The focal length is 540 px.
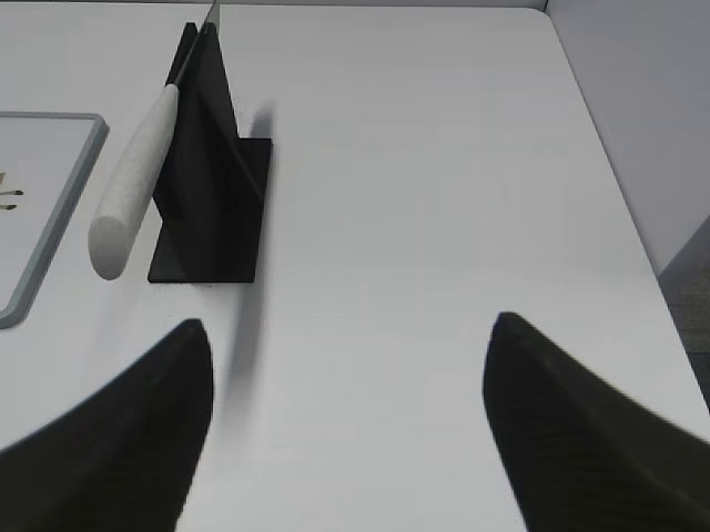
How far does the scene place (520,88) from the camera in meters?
0.570

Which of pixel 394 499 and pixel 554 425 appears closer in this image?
pixel 554 425

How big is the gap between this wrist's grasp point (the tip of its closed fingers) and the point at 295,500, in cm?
24.8

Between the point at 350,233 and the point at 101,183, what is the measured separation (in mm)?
224

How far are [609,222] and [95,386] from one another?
0.417 metres

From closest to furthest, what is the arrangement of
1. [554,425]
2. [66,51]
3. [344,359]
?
[554,425] → [344,359] → [66,51]

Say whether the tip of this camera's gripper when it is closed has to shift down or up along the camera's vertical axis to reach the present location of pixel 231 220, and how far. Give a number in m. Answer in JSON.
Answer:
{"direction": "up", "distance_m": 0.047}

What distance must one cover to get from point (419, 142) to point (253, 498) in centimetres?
33.6

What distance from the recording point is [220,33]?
0.614 meters

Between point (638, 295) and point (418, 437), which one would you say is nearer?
point (418, 437)

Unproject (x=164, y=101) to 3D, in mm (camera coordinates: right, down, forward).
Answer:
(-115, -86, 327)

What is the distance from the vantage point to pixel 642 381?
0.381 m

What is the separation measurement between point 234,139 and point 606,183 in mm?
336

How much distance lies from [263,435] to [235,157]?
209 mm

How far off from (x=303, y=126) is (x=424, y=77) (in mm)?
147

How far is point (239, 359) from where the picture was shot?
1.255ft

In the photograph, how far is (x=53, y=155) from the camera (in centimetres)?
49.0

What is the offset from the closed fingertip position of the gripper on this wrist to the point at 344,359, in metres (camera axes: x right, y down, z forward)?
(-0.008, 0.055, 0.263)

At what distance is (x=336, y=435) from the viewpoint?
35.3 cm

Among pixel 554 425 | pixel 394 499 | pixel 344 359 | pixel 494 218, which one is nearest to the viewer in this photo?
pixel 554 425

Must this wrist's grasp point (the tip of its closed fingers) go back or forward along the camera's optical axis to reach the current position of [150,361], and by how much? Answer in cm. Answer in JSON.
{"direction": "back", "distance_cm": 2.5}

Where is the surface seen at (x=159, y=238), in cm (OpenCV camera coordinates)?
(-15.8, -0.6, 43.6)

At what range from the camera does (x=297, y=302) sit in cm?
41.1

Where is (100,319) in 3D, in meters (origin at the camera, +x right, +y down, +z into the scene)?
(-0.186, 0.054, 0.398)

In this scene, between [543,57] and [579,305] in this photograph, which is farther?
[543,57]

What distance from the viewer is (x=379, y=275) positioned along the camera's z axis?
42.7 cm

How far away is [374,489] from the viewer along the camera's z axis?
335 millimetres
